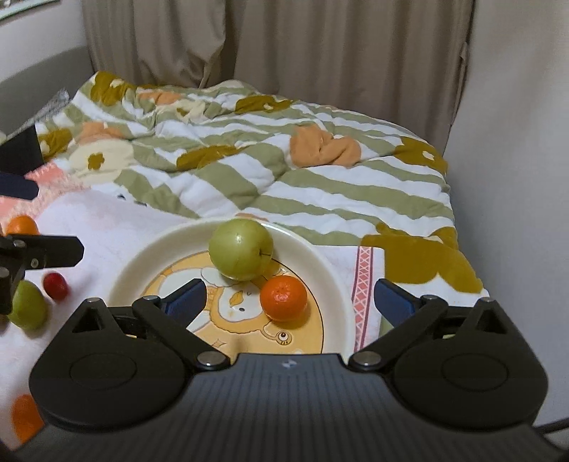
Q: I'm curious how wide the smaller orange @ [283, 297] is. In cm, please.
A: 3.8 centimeters
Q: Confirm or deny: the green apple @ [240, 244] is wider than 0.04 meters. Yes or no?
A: Yes
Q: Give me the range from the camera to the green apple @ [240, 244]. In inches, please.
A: 8.3 inches
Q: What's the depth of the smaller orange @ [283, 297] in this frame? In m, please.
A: 0.196 meters
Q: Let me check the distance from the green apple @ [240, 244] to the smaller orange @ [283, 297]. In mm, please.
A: 55 millimeters
